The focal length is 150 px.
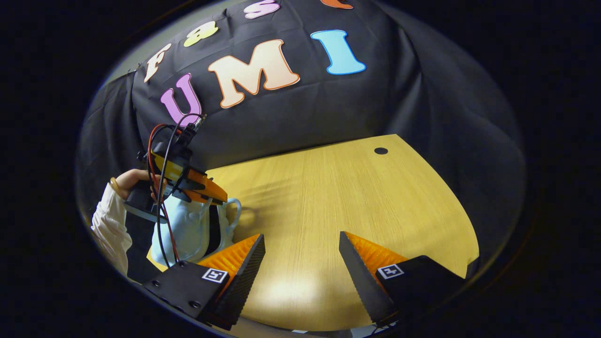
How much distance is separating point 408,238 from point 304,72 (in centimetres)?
71.3

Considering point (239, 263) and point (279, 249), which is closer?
point (239, 263)

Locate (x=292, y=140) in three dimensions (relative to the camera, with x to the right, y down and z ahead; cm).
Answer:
(-3.7, -17.7, 66.8)

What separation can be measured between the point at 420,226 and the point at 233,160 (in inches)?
32.87

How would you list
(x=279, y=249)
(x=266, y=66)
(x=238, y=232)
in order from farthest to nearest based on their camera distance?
1. (x=266, y=66)
2. (x=238, y=232)
3. (x=279, y=249)

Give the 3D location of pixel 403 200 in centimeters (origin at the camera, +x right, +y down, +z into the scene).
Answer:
(27.4, 7.9, 33.0)

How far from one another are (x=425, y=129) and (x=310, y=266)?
91.5cm

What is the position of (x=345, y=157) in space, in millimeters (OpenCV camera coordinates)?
(177, -77, 574)

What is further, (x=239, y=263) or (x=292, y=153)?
(x=292, y=153)

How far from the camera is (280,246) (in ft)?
1.05

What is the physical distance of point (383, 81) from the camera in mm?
481

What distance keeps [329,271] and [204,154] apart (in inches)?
32.64

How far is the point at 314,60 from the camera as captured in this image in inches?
17.94

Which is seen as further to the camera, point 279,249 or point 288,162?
point 288,162

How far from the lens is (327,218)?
0.36 meters

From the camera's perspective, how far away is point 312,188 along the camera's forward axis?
476 mm

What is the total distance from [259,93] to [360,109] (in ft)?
1.44

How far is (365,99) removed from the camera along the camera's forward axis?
54.2cm

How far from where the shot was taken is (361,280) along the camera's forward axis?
73mm

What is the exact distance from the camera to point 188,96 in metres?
0.48

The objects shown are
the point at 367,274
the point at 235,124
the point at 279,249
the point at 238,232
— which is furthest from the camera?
the point at 235,124

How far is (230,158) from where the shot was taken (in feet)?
2.41

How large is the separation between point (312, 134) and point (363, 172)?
0.30m
